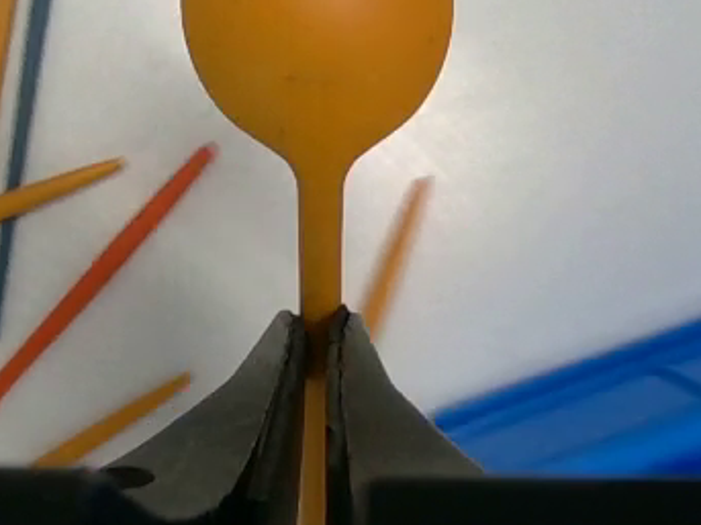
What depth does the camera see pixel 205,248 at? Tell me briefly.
Roughly 292mm.
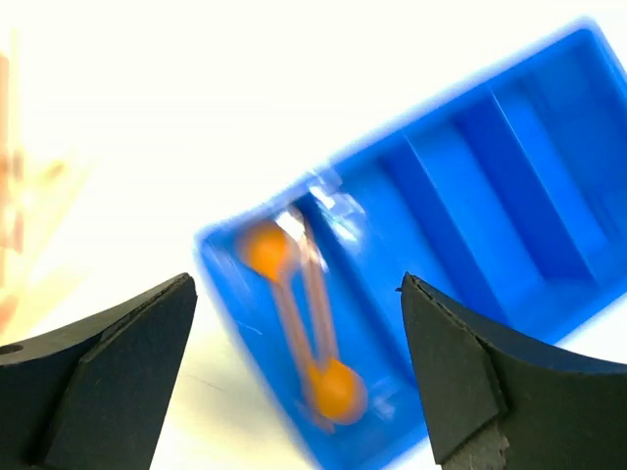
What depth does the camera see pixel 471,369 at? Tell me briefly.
Roughly 84mm.
